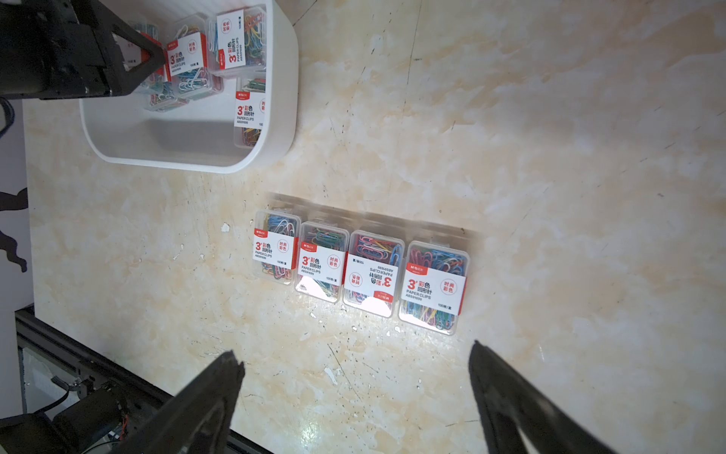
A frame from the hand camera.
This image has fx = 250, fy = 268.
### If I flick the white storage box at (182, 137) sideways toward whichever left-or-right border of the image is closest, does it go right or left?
left

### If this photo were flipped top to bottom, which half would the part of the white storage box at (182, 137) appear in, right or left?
left

